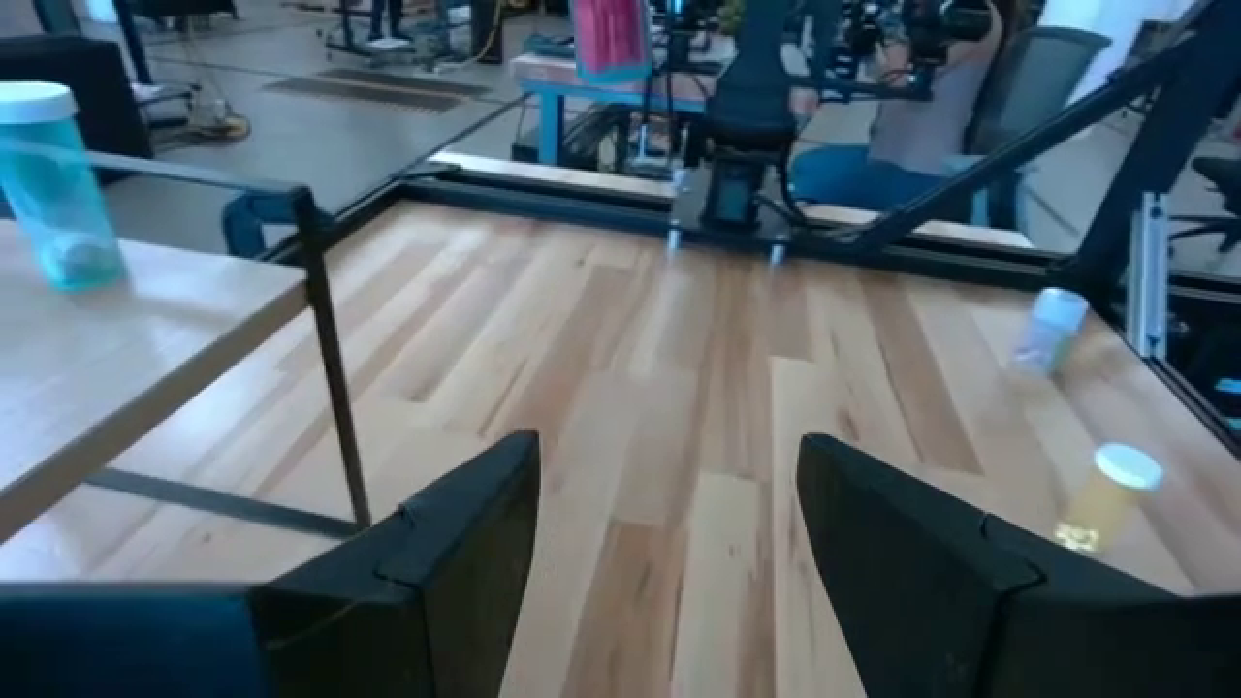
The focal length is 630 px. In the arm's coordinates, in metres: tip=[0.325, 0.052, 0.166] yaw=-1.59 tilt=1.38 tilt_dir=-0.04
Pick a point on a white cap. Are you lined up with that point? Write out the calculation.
White cap: pixel (1121, 462)
Where the gripper would land if it went straight down: below the image
Error right in the image ≈ 0.252 m
Error up in the image ≈ 0.159 m
Image right, in the arm's axes = (cos(yaw), sin(yaw)) = (cos(-1.59), sin(-1.59)) = (-0.019, -1.000)
Image up, in the arm's axes = (-sin(yaw), cos(yaw)) = (1.000, -0.019)
Move = error right × image right + error up × image up = 0.252 × (-0.019, -1.000) + 0.159 × (1.000, -0.019) = (0.154, -0.255) m
Target = tip + move = (0.325, 0.052) + (0.154, -0.255) = (0.479, -0.203) m
Length of the move = √(0.154² + (-0.255)²) = 0.298 m
Lined up (within 0.02 m)? 0.298 ≥ 0.02, so no
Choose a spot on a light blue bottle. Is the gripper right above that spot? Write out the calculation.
Light blue bottle: pixel (49, 183)
Where the gripper would land if it went straight down: below the image
Error right in the image ≈ -0.195 m
Error up in the image ≈ 0.115 m
Image right, in the arm's axes = (cos(yaw), sin(yaw)) = (cos(-1.59), sin(-1.59)) = (-0.019, -1.000)
Image up, in the arm's axes = (-sin(yaw), cos(yaw)) = (1.000, -0.019)
Move = error right × image right + error up × image up = -0.195 × (-0.019, -1.000) + 0.115 × (1.000, -0.019) = (0.119, 0.193) m
Target = tip + move = (0.325, 0.052) + (0.119, 0.193) = (0.444, 0.245) m
Length of the move = √(0.119² + 0.193²) = 0.227 m
Lined up (within 0.02 m)? 0.227 ≥ 0.02, so no
